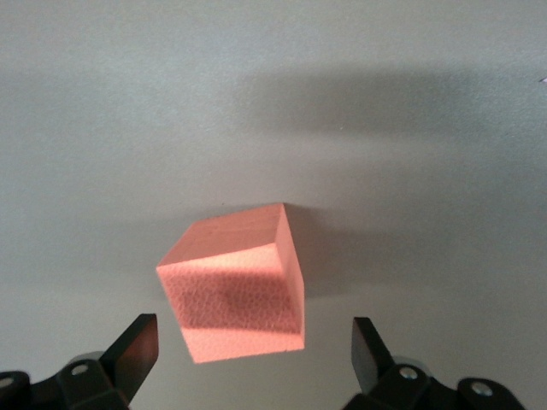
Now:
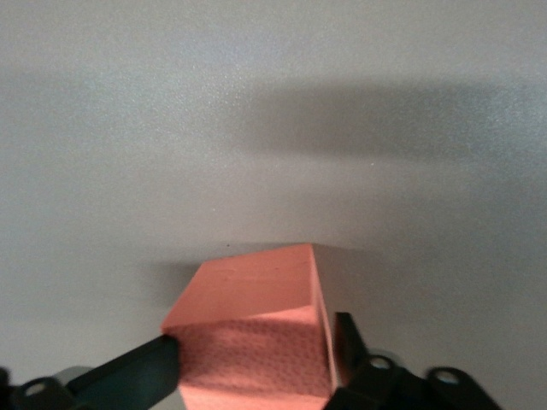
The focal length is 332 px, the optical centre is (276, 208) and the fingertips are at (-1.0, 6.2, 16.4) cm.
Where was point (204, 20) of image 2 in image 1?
[194, 10]
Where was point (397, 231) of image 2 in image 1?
[363, 193]
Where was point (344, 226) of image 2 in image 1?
[316, 190]
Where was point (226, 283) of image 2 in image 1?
[211, 234]
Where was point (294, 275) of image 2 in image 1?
[265, 225]
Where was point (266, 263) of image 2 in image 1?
[244, 219]
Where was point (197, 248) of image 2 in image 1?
[190, 212]
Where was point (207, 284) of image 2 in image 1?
[195, 236]
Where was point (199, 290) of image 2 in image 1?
[189, 241]
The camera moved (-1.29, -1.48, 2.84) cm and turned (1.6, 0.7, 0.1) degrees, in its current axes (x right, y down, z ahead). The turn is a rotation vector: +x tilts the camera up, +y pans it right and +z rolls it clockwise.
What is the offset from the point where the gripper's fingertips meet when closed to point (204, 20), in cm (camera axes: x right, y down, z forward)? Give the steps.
Match in image 1: (194, 10)
Lens distortion: small
With the camera's turn undone = (194, 10) rotated by (-1.6, -0.7, -0.1) degrees = (191, 22)
Shift in x = 191 - 204 = -13 px
Pixels from centre = 191 - 276 = -85 px
Depth = (focal length · move right - pixels from centre · move ahead) / shift = (332 · (-1.29) - (-85) · 2.84) / (-13) = (-428.28 - (-241.4)) / (-13) = -186.88 / (-13) = 14.4 cm
Right of the camera = (x - centre x) · depth / focal length = (204 - 276) · 14.4 / 332 = -3.1 cm
Down from the camera = (y - centre y) · depth / focal length = (20 - 208) · 14.4 / 332 = -8.2 cm
Offset = (right, down, depth) - fingertips = (-3.1, -8.2, 14.4) - (-1.0, 6.2, 16.4) = (-2.1, -14.4, -2.0) cm
Would the fingertips close on that exact spot? no
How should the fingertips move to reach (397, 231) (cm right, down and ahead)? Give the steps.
Match in image 1: (363, 193)
Lens distortion: small
With the camera's turn undone = (363, 193) rotated by (-1.6, -0.7, -0.1) degrees = (359, 202)
Shift in x = 359 - 397 = -38 px
Pixels from centre = 359 - 276 = 83 px
Depth = (focal length · move right - pixels from centre · move ahead) / shift = (332 · (-1.29) - 83 · 2.84) / (-38) = (-428.28 - 235.72) / (-38) = -664 / (-38) = 17.5 cm
Right of the camera = (x - centre x) · depth / focal length = (397 - 276) · 17.5 / 332 = 6.4 cm
Down from the camera = (y - centre y) · depth / focal length = (231 - 208) · 17.5 / 332 = 1.2 cm
Offset = (right, down, depth) - fingertips = (6.4, 1.2, 17.5) - (-1.0, 6.2, 16.4) = (7.4, -5.0, 1.1) cm
Would the fingertips close on that exact spot? no
